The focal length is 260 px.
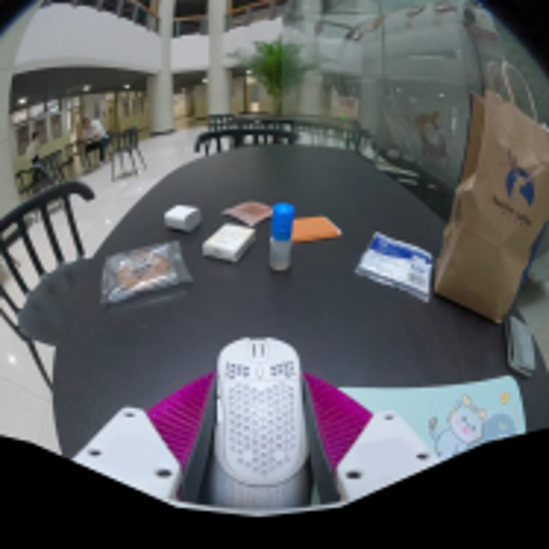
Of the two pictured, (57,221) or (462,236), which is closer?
(462,236)

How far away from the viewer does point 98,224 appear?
7.124 feet

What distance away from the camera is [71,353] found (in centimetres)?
19.3

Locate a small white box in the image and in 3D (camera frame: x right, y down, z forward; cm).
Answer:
(183, 218), at (-13.9, -8.8, 37.4)

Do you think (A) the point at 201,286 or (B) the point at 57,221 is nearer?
(A) the point at 201,286

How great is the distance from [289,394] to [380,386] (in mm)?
122

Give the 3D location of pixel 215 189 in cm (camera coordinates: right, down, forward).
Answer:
(-13.3, -19.7, 56.0)

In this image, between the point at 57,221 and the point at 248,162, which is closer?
the point at 248,162

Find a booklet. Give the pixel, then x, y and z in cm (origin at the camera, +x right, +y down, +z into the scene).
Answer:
[394, 262], at (17.5, -1.8, 34.4)

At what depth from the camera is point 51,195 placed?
2.109 ft

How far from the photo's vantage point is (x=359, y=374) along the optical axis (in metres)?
0.206

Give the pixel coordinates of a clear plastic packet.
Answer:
[145,271]

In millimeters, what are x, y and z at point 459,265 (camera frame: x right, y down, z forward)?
(229, -13, 255)

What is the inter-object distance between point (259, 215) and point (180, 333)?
0.270m

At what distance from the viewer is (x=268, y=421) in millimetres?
105

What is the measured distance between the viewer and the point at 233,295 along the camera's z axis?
281 millimetres

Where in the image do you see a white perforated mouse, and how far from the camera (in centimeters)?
(256, 418), 10.6 centimeters

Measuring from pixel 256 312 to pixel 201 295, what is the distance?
6.8 cm

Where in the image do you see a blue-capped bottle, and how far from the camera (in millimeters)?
(280, 236), 293 millimeters

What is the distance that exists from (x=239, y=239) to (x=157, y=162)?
476.9 centimetres

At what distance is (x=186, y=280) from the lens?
29.0 centimetres

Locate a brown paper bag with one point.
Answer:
(494, 206)

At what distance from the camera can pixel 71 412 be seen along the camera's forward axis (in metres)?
0.144
